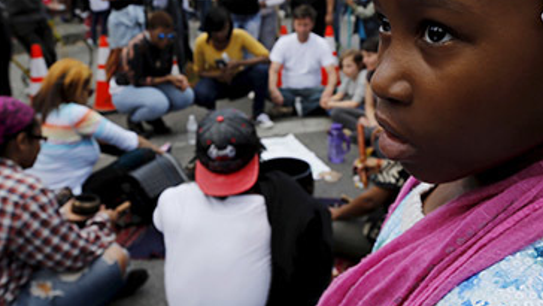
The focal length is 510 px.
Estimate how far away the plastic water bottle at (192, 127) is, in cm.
516.0
